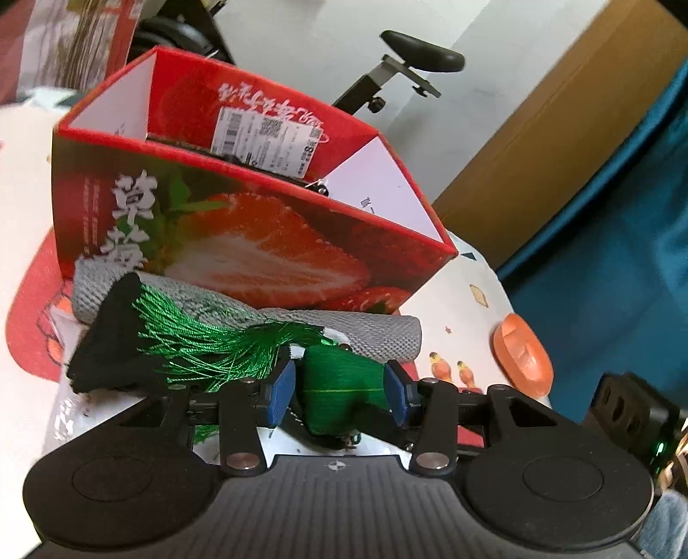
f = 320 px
So is the black cloth @ (105, 344) further from the camera than 3 in, would you say? (yes/no) yes
Which is nearest the camera out of the green tassel @ (207, 344) and the grey roll @ (379, 336)? the green tassel
Which is nearer in depth, pixel (558, 214) or the sachet @ (344, 387)? the sachet @ (344, 387)
